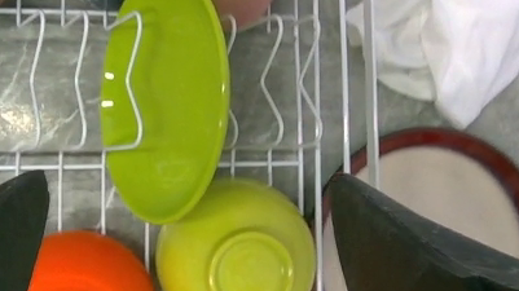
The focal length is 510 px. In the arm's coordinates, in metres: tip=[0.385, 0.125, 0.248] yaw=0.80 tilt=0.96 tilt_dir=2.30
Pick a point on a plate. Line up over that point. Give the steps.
Plate: pixel (161, 176)
Where the gripper would land: (171, 173)
Offset right in the picture ≈ -0.006 m
Offset up in the picture ≈ -0.003 m
Picture right, in the arm's axes = (cos(yaw), sin(yaw)) = (cos(0.80), sin(0.80)) = (0.697, 0.717)
Picture up, in the arm's axes = (-sin(yaw), cos(yaw)) = (-0.717, 0.697)
Move = offset right × picture right + offset up × picture up = -0.006 × (0.697, 0.717) + (-0.003) × (-0.717, 0.697) = (-0.002, -0.006) m
Goal = tip + move = (0.385, 0.125) + (-0.002, -0.006) = (0.383, 0.119) m
Distance to move = √((-0.002)² + (-0.006)²) = 0.006 m
Lined up to begin with (within 0.02 m)? 0.006 < 0.02, so yes
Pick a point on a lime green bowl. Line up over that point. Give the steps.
Lime green bowl: pixel (236, 260)
Where the gripper would land: (171, 173)
Offset right in the picture ≈ 0.039 m
Offset up in the picture ≈ -0.053 m
Picture right, in the arm's axes = (cos(yaw), sin(yaw)) = (cos(0.80), sin(0.80)) = (0.697, 0.717)
Picture up, in the arm's axes = (-sin(yaw), cos(yaw)) = (-0.717, 0.697)
Move = offset right × picture right + offset up × picture up = 0.039 × (0.697, 0.717) + (-0.053) × (-0.717, 0.697) = (0.065, -0.009) m
Goal = tip + move = (0.385, 0.125) + (0.065, -0.009) = (0.450, 0.116) m
Distance to move = √(0.065² + (-0.009)²) = 0.066 m
Lined up to begin with (within 0.02 m)? 0.066 ≥ 0.02, so no
